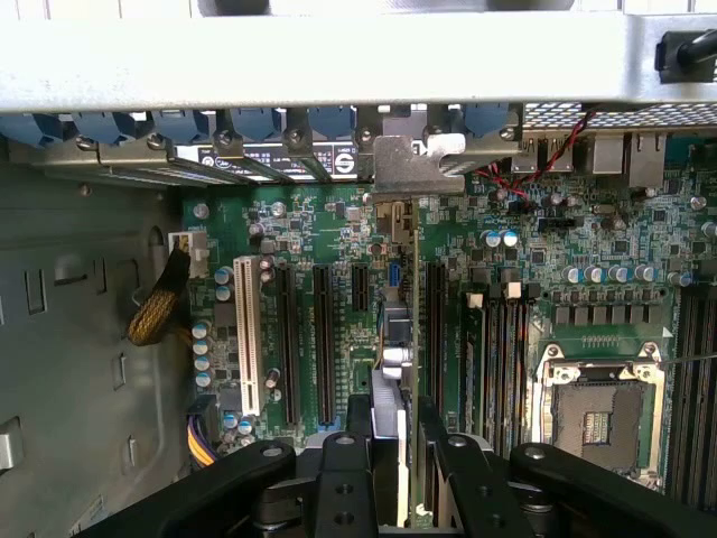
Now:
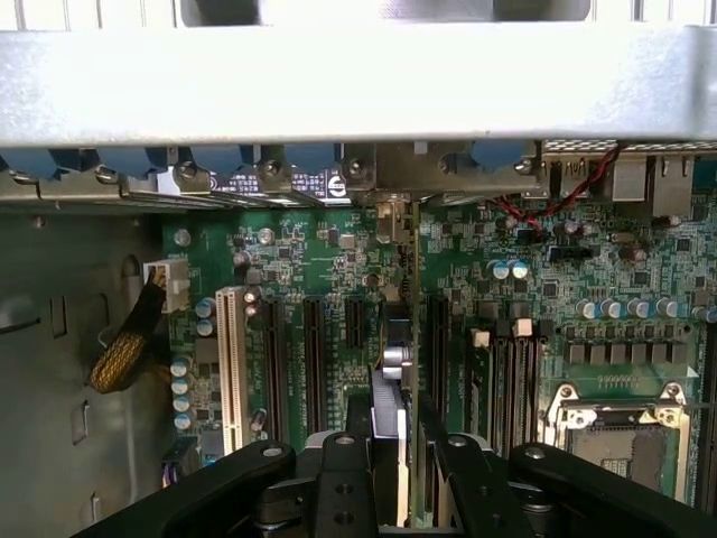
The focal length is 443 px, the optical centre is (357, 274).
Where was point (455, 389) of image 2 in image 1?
[452, 349]
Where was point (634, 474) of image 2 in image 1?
[614, 426]
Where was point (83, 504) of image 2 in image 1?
[122, 445]
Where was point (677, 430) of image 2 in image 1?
[653, 386]
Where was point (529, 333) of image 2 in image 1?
[518, 295]
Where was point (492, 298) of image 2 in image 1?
[485, 265]
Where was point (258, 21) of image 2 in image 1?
[269, 12]
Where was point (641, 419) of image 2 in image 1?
[621, 376]
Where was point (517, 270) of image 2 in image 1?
[507, 239]
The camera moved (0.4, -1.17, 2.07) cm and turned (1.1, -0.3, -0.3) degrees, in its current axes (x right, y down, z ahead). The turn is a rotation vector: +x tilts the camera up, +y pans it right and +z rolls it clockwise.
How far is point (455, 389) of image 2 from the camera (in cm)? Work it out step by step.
Same point in image 1: (452, 349)
Lens distortion: small
With the camera's turn undone = (452, 349) rotated by (-1.1, 0.3, 0.3) degrees = (454, 358)
Parallax in y = 358 - 389 = -31 px
Pixels from centre = 358 - 274 = 84 px
Depth = (focal length × move down - pixels from centre × move ahead) / parallax = (443 × (-1.17) - 84 × 2.07) / (-31) = (-518.31 - 173.88) / (-31) = -692.19 / (-31) = 22.3 cm
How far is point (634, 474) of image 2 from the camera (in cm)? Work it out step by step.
Same point in image 1: (614, 426)
Lens distortion: small
With the camera's turn undone = (614, 426) rotated by (-1.1, 0.3, 0.3) degrees = (618, 437)
Parallax in y = 437 - 474 = -37 px
Pixels from centre = 437 - 274 = 163 px
Depth = (focal length × move down - pixels from centre × move ahead) / parallax = (443 × (-1.17) - 163 × 2.07) / (-37) = (-518.31 - 337.41) / (-37) = -855.72 / (-37) = 23.1 cm
